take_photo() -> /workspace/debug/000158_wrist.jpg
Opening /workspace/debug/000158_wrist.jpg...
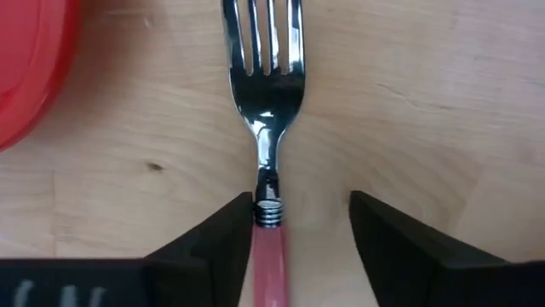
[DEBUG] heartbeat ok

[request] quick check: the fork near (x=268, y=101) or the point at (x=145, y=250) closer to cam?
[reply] the fork near (x=268, y=101)
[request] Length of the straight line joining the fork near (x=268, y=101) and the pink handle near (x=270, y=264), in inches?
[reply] 3 inches
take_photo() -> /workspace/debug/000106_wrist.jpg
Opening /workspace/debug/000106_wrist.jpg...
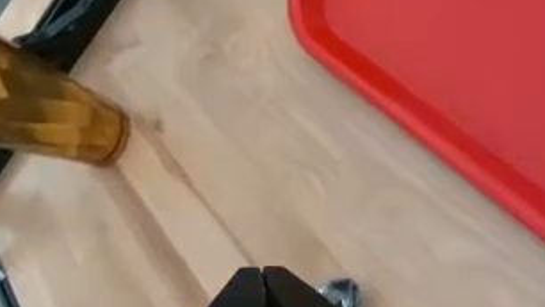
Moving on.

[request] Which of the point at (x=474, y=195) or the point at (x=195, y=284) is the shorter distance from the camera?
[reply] the point at (x=474, y=195)
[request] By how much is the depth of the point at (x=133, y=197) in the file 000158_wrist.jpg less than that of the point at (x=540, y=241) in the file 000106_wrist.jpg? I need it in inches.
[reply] 8 inches
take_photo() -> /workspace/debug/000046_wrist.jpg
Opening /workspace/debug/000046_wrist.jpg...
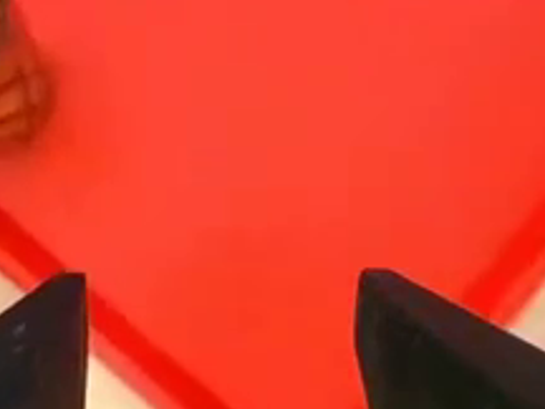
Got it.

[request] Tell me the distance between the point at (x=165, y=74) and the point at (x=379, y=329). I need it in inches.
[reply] 13 inches
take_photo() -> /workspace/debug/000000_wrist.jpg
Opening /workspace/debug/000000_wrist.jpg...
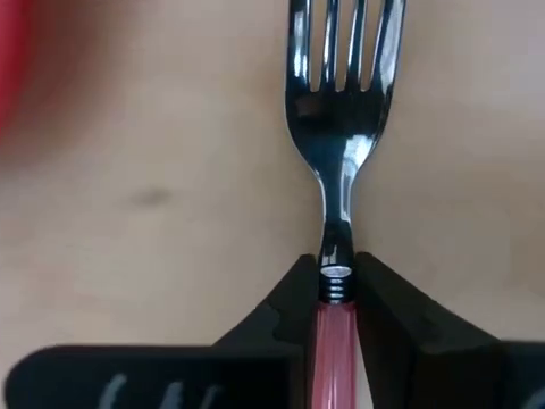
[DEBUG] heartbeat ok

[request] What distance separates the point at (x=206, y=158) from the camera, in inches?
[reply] 4 inches
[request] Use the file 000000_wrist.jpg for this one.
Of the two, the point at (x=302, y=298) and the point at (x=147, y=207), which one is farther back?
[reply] the point at (x=147, y=207)
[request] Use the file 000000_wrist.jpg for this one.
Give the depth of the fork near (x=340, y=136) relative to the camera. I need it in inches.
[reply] 4 inches
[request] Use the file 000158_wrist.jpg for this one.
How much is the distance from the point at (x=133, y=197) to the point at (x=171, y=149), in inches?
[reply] 1 inch
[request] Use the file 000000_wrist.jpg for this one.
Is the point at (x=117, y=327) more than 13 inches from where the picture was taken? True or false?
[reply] false
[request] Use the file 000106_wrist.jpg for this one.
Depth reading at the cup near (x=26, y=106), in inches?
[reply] 17 inches
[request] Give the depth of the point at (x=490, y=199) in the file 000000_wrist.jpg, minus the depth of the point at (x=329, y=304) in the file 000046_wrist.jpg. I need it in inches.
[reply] -13 inches
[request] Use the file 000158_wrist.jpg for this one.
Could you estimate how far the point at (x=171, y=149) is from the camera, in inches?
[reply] 4 inches
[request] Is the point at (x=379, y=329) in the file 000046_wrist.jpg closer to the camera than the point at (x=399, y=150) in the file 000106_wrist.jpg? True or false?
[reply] true
